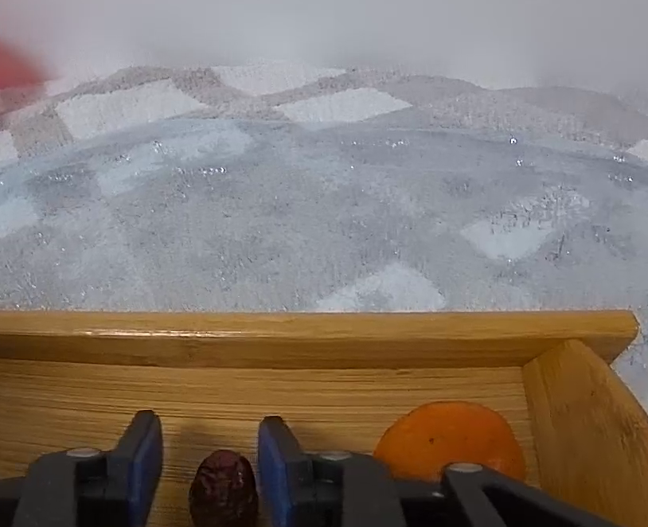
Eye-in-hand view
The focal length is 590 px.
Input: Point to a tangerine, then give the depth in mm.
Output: <450, 442>, 142 mm
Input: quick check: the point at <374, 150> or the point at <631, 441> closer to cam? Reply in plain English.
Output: It looks like the point at <631, 441> is nearer.
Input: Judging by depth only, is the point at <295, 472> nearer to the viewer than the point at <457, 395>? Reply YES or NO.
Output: YES
